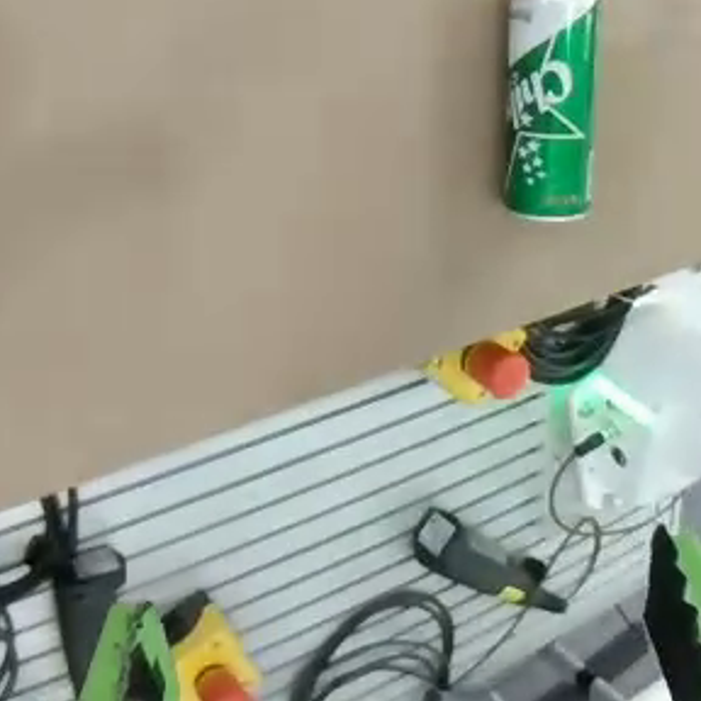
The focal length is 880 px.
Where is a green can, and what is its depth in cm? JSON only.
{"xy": [551, 37], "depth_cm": 45.5}
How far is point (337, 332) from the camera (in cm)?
50.1
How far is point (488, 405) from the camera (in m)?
0.779
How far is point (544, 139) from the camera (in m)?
0.481
